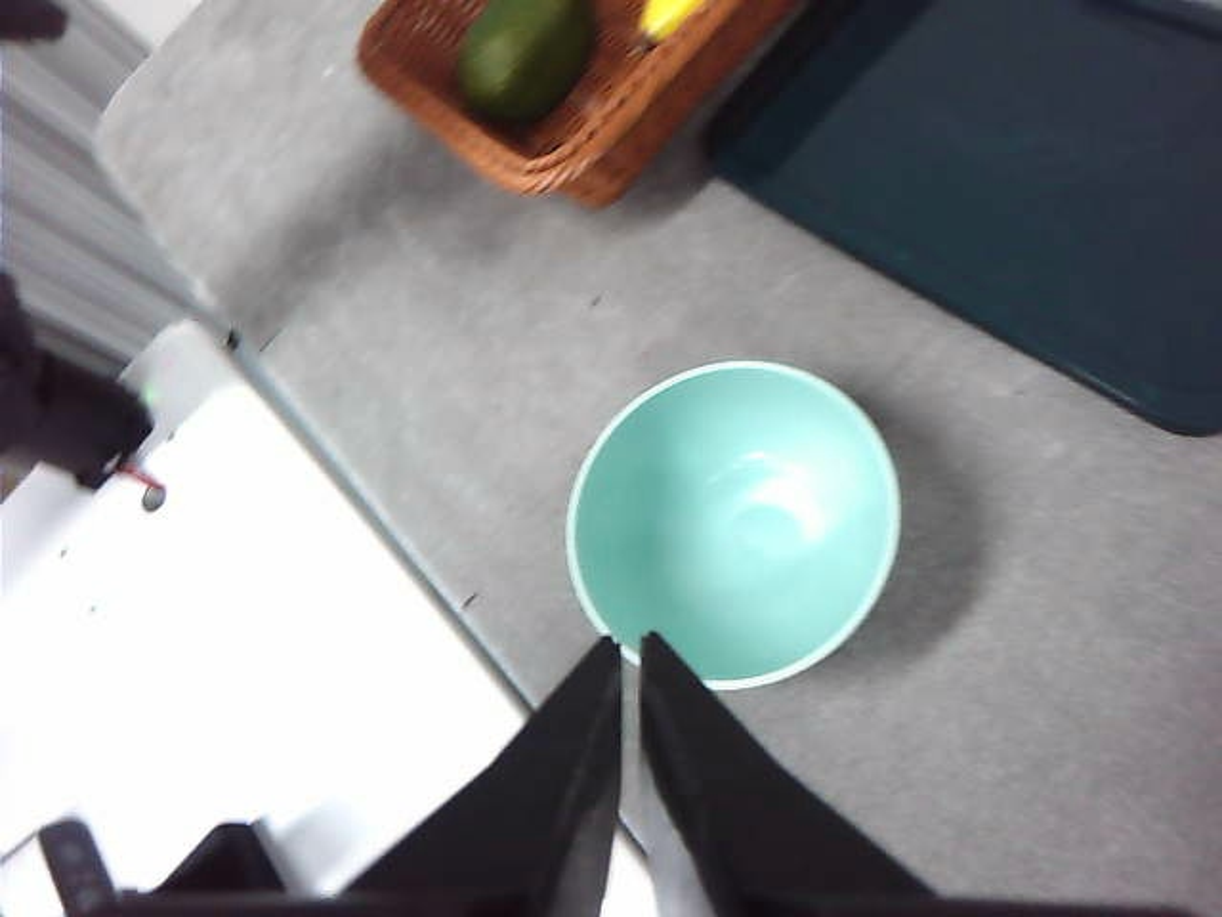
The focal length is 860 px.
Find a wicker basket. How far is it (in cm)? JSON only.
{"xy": [587, 151], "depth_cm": 38.2}
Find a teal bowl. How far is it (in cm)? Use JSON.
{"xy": [736, 501], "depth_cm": 36.1}
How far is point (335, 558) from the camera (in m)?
0.436
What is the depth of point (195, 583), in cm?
46.6
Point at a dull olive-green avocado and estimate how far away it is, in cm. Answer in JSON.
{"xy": [524, 52], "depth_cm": 44.9}
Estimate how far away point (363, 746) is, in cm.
39.2
